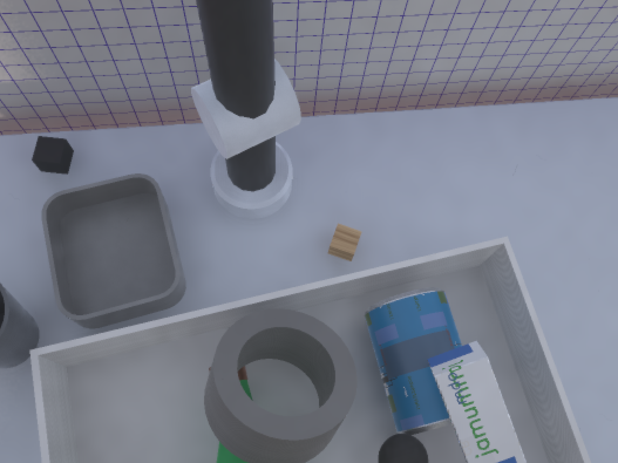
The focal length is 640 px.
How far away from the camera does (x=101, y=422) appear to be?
561 mm

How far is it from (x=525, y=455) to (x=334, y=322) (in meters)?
0.206

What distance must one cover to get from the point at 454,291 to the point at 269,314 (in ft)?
0.640

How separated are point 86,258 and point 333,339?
24.9 centimetres

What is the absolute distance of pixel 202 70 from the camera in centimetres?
61.4

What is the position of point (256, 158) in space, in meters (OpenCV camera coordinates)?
(-0.044, -0.061, 0.537)

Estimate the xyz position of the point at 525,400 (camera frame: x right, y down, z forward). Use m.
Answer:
(0.198, 0.154, 0.583)

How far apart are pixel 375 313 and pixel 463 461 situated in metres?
0.155

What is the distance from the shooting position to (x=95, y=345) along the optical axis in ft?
1.718

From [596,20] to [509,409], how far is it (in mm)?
375

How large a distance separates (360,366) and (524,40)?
35.2 centimetres

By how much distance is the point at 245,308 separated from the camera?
1.765ft

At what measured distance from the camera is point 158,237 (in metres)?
0.616

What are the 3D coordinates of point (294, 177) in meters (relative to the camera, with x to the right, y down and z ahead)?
(-0.014, -0.054, 0.646)

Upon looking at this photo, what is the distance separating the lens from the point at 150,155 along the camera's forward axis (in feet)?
2.119

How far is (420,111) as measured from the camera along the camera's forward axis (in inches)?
26.67

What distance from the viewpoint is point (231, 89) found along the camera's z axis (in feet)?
1.431

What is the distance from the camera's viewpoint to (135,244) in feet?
2.009
